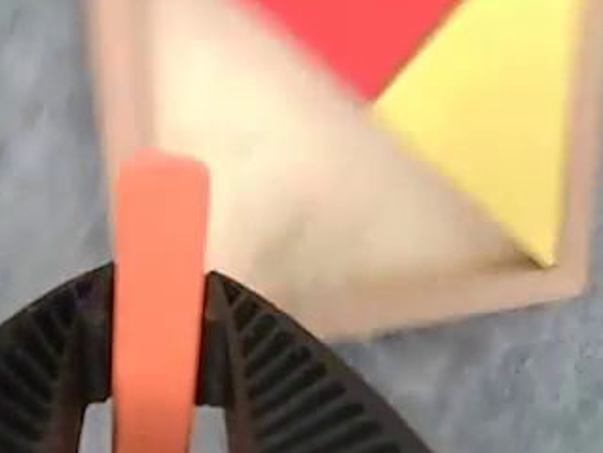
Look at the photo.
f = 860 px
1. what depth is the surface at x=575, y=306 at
0.257 m
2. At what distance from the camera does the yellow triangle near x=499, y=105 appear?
0.212 m
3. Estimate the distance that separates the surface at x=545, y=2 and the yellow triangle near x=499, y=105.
0.025 m
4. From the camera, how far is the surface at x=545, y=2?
0.205 m
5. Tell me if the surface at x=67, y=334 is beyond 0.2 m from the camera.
no
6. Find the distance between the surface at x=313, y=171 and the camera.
0.213 m
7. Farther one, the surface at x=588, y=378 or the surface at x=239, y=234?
the surface at x=588, y=378
